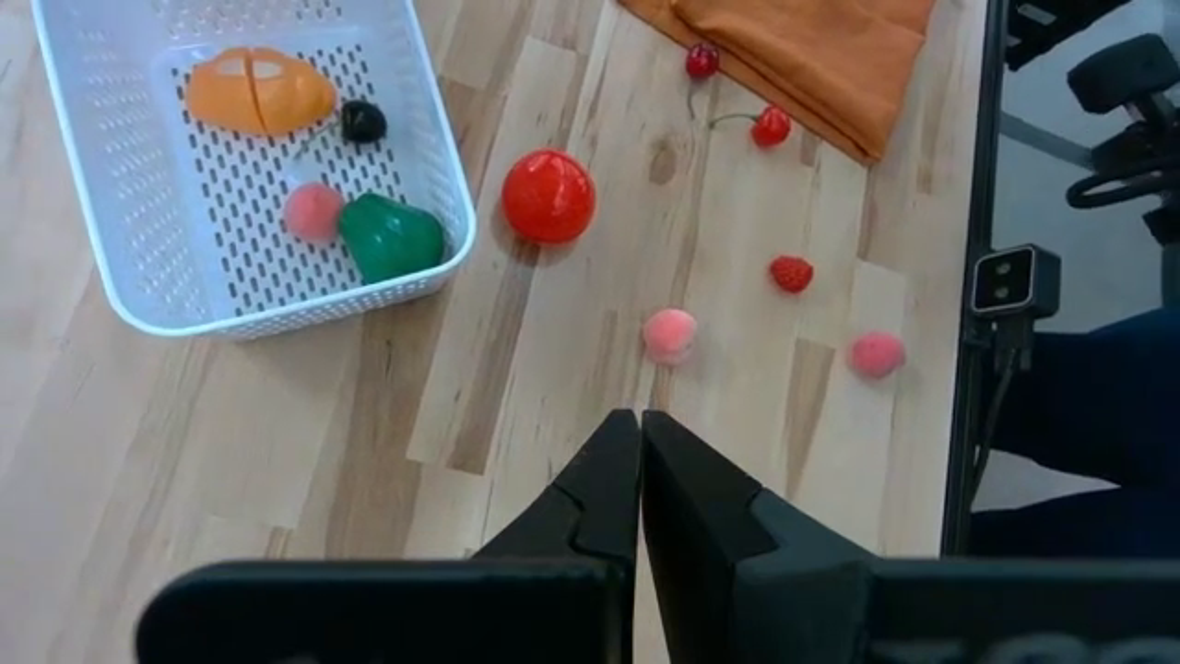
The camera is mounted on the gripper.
Of the small pink ball at pixel (314, 209) and the larger red ball at pixel (550, 200), the larger object in real life is the larger red ball.
Left/right direction to push the larger red ball at pixel (550, 200) to the small pink ball at pixel (314, 209): left.
